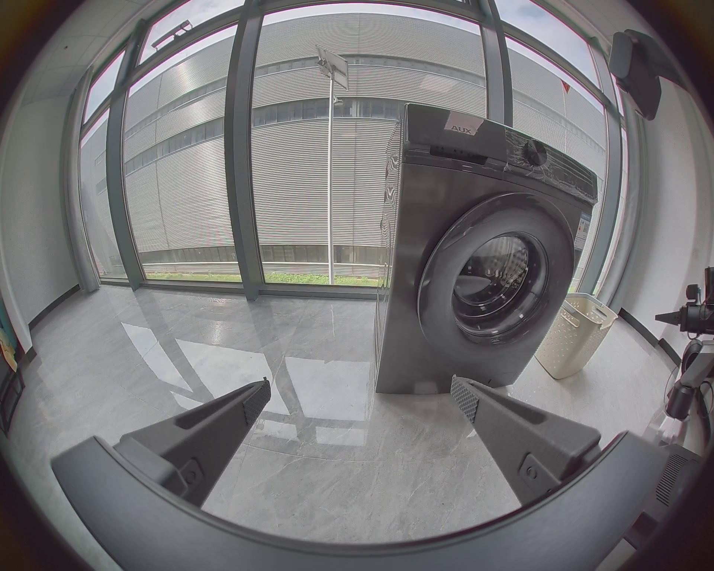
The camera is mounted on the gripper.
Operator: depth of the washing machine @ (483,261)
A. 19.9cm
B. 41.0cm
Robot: B
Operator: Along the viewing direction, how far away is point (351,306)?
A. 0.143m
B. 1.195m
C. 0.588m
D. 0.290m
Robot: B
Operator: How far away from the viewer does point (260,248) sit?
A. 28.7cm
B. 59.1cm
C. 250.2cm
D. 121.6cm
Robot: D
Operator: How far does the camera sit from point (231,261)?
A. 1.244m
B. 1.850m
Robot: A
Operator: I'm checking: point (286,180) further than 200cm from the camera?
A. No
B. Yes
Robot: A
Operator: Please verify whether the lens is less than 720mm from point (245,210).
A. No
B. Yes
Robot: A
